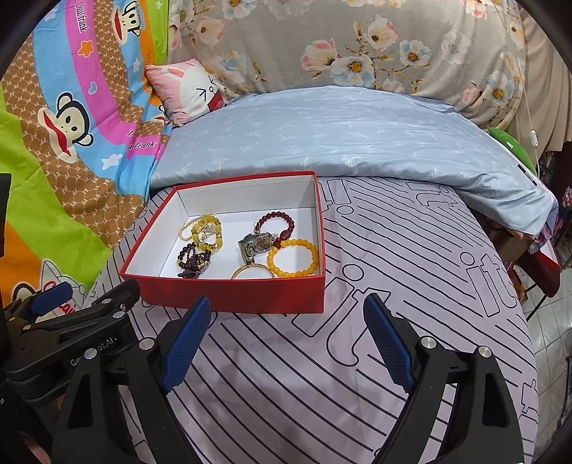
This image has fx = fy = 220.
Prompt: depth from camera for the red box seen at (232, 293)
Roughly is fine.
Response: 20 cm

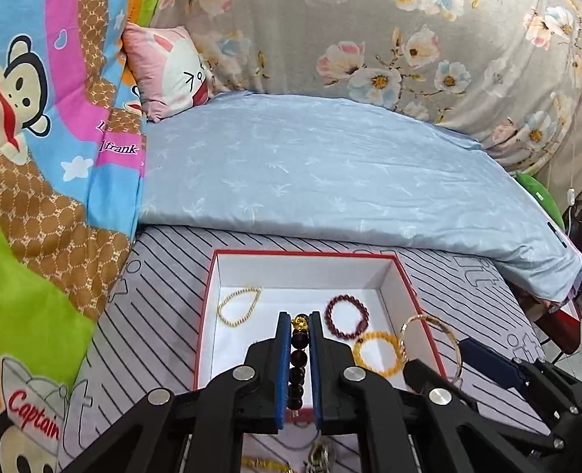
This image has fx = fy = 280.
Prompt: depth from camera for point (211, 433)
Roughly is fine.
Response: 5 cm

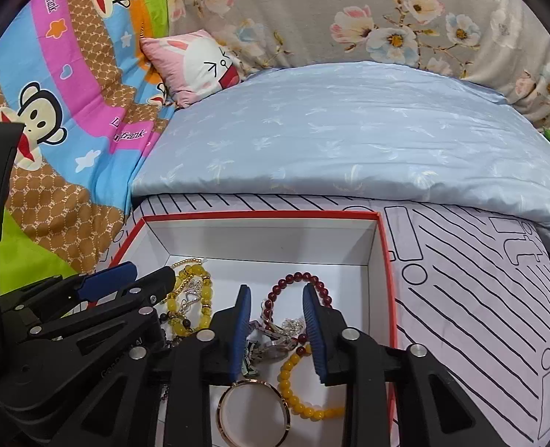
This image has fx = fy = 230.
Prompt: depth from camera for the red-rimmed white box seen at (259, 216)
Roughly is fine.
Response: 18 cm

